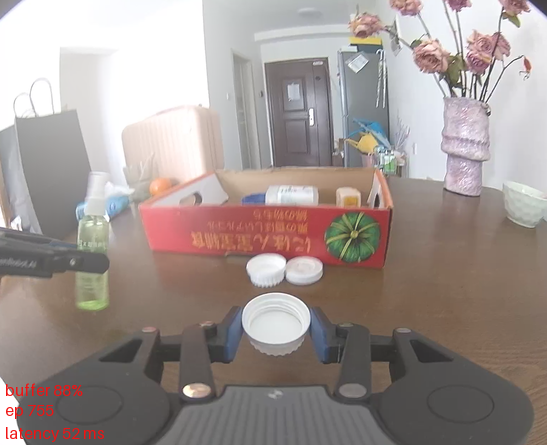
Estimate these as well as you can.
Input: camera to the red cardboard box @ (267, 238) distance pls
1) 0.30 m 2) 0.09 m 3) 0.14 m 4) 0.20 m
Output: 1
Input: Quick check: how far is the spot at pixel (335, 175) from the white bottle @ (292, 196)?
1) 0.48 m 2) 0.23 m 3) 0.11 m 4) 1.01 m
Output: 3
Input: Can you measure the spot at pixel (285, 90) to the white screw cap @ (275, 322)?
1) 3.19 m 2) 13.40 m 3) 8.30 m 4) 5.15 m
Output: 4
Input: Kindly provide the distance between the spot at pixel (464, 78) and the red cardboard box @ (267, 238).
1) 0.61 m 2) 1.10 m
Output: 1
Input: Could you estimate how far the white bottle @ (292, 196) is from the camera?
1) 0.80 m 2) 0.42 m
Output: 2
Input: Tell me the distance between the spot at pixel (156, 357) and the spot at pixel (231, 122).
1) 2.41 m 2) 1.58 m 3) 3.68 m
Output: 3
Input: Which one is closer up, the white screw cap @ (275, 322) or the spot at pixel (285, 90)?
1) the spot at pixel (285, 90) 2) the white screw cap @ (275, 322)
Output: 2
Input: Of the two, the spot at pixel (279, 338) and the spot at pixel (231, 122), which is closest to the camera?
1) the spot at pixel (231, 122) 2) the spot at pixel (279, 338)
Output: 2
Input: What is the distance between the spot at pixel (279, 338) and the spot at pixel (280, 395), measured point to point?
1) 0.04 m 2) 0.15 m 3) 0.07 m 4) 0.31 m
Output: 3
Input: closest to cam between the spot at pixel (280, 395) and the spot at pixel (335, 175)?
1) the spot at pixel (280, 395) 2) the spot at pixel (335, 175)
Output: 1
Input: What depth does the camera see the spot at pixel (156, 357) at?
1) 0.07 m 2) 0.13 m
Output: 1
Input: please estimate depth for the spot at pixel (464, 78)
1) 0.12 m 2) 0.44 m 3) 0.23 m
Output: 2
